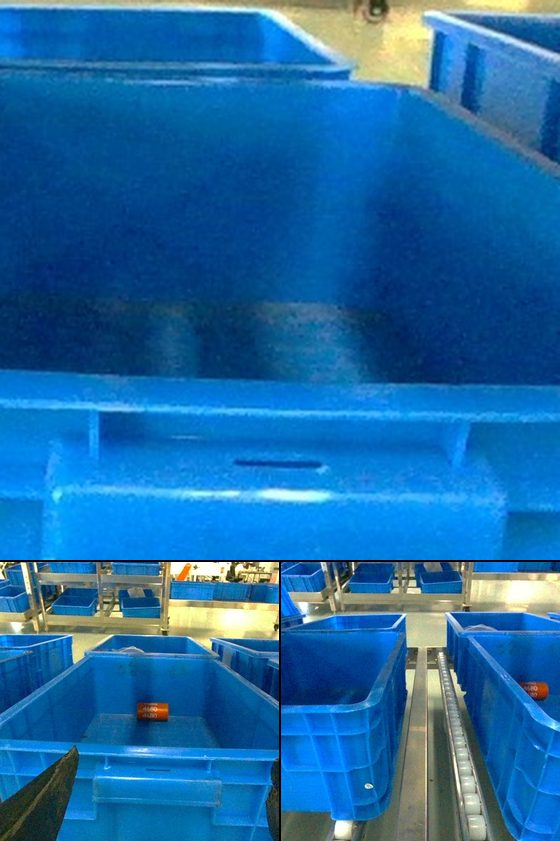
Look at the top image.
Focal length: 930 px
- the point at <551, 425> depth: 21.9 centimetres
- the point at <515, 196> distance from viewpoint: 44.5 centimetres
- farther target (the point at <285, 372>, the point at <235, 457>): The point at <285, 372>
- farthest of the point at <67, 46> and the point at <162, 467>: The point at <67, 46>
- camera depth of the point at <125, 540>: 20.0 centimetres
